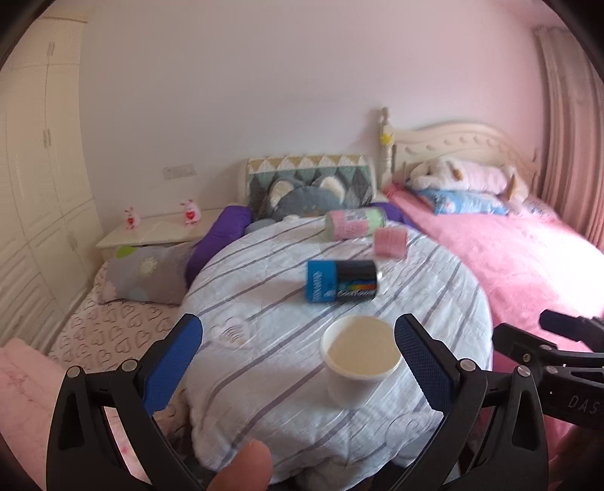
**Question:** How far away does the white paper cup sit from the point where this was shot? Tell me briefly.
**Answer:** Somewhere near 18.7 centimeters.

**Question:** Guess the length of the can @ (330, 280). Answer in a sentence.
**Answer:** That's around 10.6 centimeters.

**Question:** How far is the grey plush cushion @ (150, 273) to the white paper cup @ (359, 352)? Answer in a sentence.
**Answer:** The distance is about 110.2 centimeters.

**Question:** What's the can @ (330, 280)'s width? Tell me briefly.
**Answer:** Something like 6.1 centimeters.

